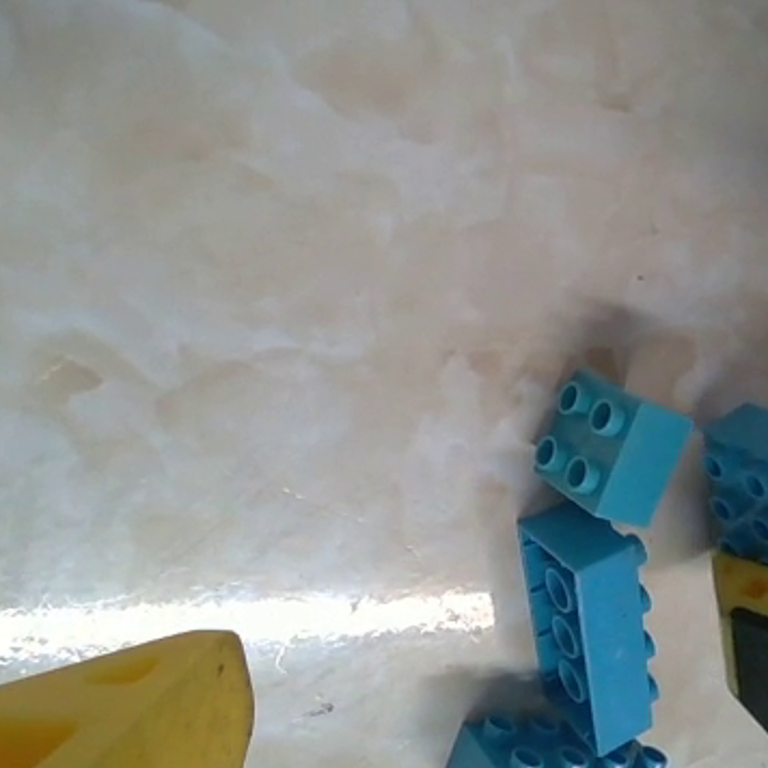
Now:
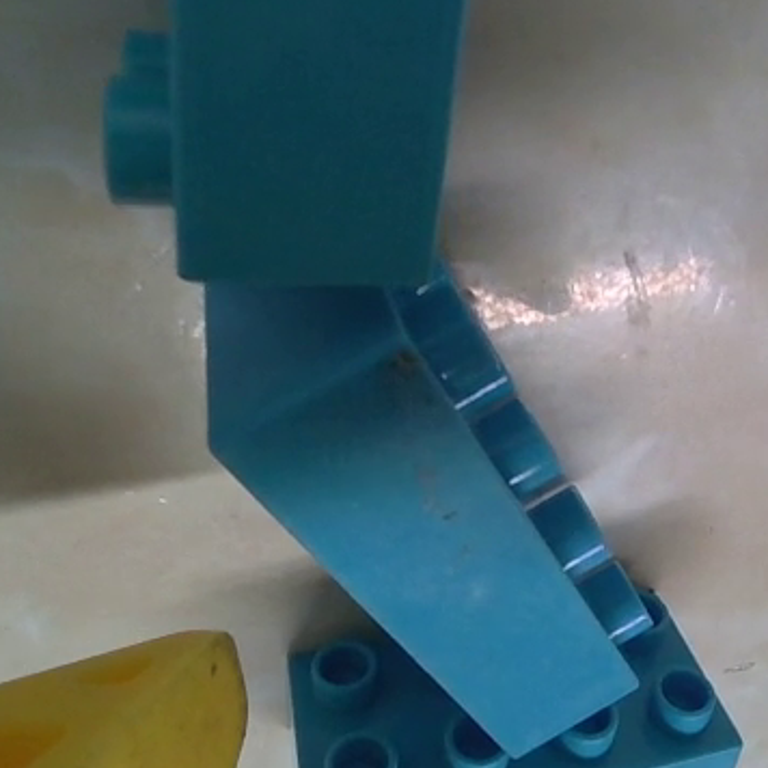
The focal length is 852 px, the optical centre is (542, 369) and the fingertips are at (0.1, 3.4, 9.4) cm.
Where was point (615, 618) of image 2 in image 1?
[648, 687]
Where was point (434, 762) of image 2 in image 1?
[556, 763]
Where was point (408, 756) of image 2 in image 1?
[546, 759]
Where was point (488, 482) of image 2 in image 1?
[638, 603]
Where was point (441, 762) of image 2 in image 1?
[559, 764]
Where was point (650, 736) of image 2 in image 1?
out of view
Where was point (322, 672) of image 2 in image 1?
[493, 724]
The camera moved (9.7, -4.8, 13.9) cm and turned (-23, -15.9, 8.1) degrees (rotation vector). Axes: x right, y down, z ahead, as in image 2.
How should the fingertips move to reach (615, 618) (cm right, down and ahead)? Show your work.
Match in image 1: (648, 687)
Lens distortion: small
With the camera's turn undone = (648, 687) rotated by (23, 15.9, -8.1) degrees = (912, 305)
Parallax in y = 305 - 618 = -313 px
Pixels from centre = 305 - 369 = -64 px
Depth = (focal length * move down - pixels from centre * move ahead) / parallax = (852 * (-4.8) - (-64) * 13.9) / (-313) = (-4089.6 - (-889.6)) / (-313) = -3200 / (-313) = 10.2 cm
Right of the camera = (x - centre x) * depth / focal length = (615 - 542) * 10.2 / 852 = 0.9 cm
Down from the camera = (y - centre y) * depth / focal length = (618 - 369) * 10.2 / 852 = 3.0 cm
From the fingertips = (right, down, depth) - fingertips = (0.9, 3.0, 10.2) - (0.1, 3.4, 9.4) = (0.8, -0.4, 0.8) cm
Would closing now pinch that exact spot? maybe
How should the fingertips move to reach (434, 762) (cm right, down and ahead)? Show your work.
Match in image 1: (556, 763)
Lens distortion: small
With the camera's turn undone = (556, 763) rotated by (23, 15.9, -8.1) degrees = (820, 382)
Parallax in x = 820 - 434 = 386 px
Pixels from centre = 820 - 542 = 278 px
Depth = (focal length * move right - pixels from centre * move ahead) / parallax = (852 * 9.7 - 278 * 13.9) / 386 = (8264.4 - 3864.2) / 386 = 4400.2 / 386 = 11.4 cm
Right of the camera = (x - centre x) * depth / focal length = (434 - 542) * 11.4 / 852 = -1.4 cm
Down from the camera = (y - centre y) * depth / focal length = (762 - 369) * 11.4 / 852 = 5.3 cm
From the fingertips = (right, down, depth) - fingertips = (-1.4, 5.3, 11.4) - (0.1, 3.4, 9.4) = (-1.5, 1.9, 2.0) cm
Would closing now pinch that exact spot? no
